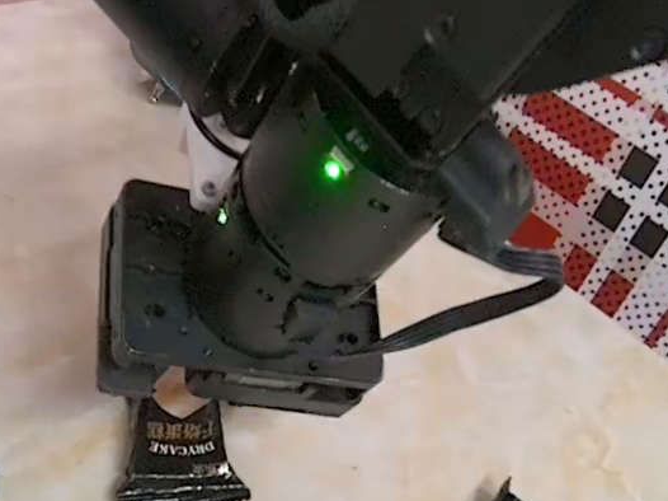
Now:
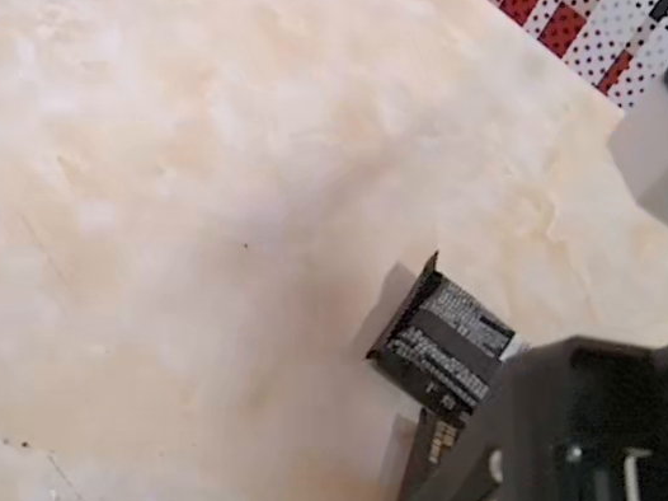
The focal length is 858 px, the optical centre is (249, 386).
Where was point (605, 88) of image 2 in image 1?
[653, 340]
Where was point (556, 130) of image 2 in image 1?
[610, 377]
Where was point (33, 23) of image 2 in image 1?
hidden
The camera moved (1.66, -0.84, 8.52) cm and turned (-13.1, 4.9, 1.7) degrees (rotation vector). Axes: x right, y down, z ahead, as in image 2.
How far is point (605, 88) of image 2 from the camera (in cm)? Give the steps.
In image 1: (653, 340)
Lens distortion: small, but non-square pixels can throw off triangulation
Depth ~ 52.1 cm
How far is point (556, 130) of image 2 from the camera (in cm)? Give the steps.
In image 1: (610, 377)
Lens distortion: small, but non-square pixels can throw off triangulation
Depth ~ 42.2 cm
